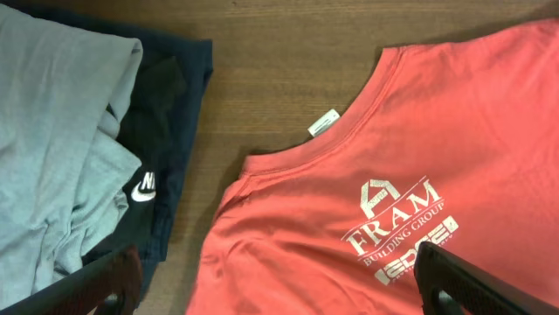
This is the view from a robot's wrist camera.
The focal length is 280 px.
Cam view up-or-down from the gripper's centerline for the grey garment at column 68, row 66: Up
the small white swoosh or the shirt at column 430, row 169 closer to end-of-arm tool: The small white swoosh
the grey garment at column 68, row 66 offset from fingertips along pointing direction: 5.3 in
lateral correction for the dark garment at column 166, row 46: Left
end effector approach offset of the dark garment at column 166, row 46: 7.3 in
the grey garment at column 68, row 66 lateral position vs fingertips: Left by 5.8 in
